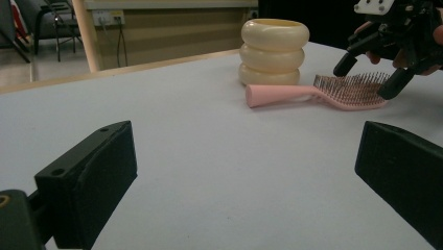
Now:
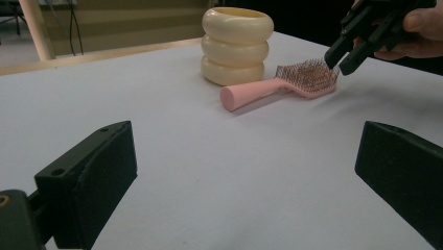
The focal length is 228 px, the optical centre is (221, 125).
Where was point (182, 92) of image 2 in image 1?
[221, 95]
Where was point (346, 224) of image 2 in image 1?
[382, 216]
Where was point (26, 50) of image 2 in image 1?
[80, 65]
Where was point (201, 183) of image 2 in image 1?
[240, 172]
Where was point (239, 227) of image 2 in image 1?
[277, 210]
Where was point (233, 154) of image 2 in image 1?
[270, 149]
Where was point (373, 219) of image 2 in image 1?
hidden
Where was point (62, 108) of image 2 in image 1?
[120, 107]
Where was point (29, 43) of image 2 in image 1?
[83, 59]
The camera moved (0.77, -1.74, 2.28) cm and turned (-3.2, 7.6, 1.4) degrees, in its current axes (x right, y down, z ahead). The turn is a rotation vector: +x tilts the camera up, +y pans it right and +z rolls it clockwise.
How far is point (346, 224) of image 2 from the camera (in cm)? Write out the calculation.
In image 1: (382, 216)
Lens distortion: small
Without the rotation = (382, 216) rotated by (3.2, -7.6, -1.4) degrees = (340, 192)
Disparity in y = 192 - 224 = -32 px
Pixels from centre = 192 - 125 = 67 px
Depth = (focal length · move down - pixels from centre · move ahead) / disparity = (228 · (-1.74) - 67 · 2.28) / (-32) = (-396.72 - 152.76) / (-32) = -549.48 / (-32) = 17.2 cm
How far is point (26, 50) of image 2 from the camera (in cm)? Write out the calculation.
In image 1: (80, 65)
Lens distortion: small
Without the rotation = (80, 65) rotated by (3.2, -7.6, -1.4) degrees = (29, 49)
Disparity in x = 29 - 26 = 3 px, too small to triangulate
Estimated depth ≈ 217.4 cm
